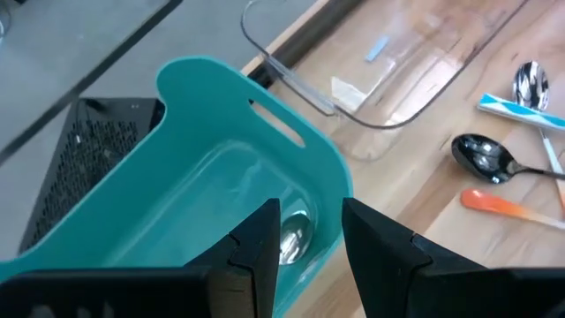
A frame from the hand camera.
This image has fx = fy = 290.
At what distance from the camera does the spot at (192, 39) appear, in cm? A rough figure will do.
Approx. 146 cm
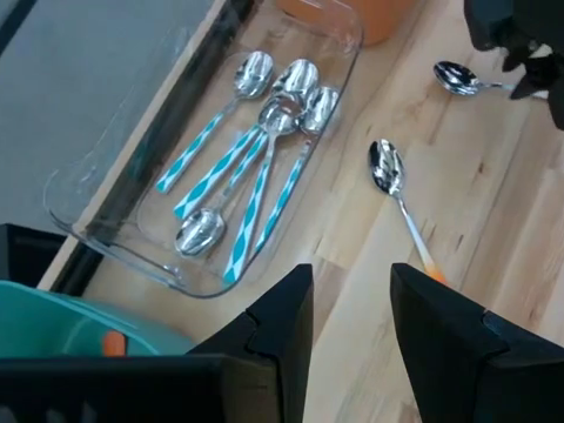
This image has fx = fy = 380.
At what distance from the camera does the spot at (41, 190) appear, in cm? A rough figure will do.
Approx. 137 cm
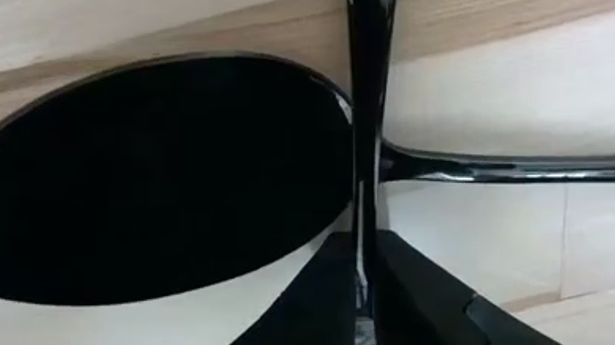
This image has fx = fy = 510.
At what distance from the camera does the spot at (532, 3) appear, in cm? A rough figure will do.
Approx. 7 cm
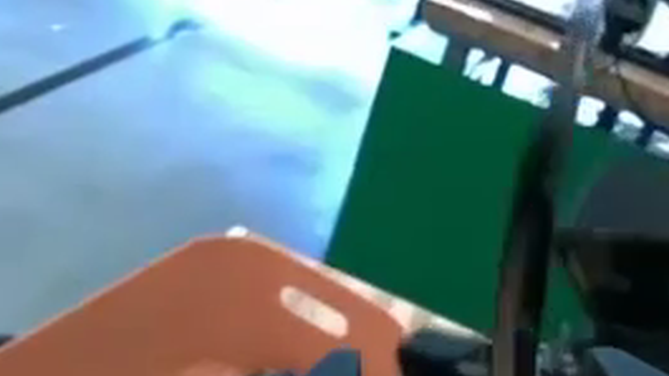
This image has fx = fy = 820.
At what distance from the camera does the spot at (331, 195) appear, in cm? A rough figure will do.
Approx. 269 cm
